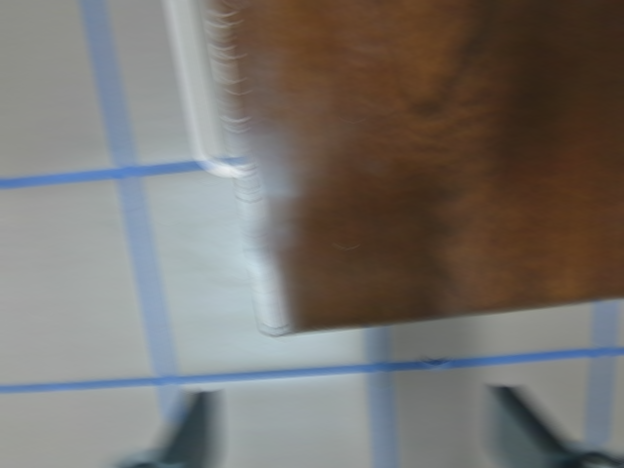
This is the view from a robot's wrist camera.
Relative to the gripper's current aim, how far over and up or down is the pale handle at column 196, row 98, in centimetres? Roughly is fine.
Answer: 9 to the left, then 13 up
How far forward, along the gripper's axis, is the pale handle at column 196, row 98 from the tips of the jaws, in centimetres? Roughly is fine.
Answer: 15
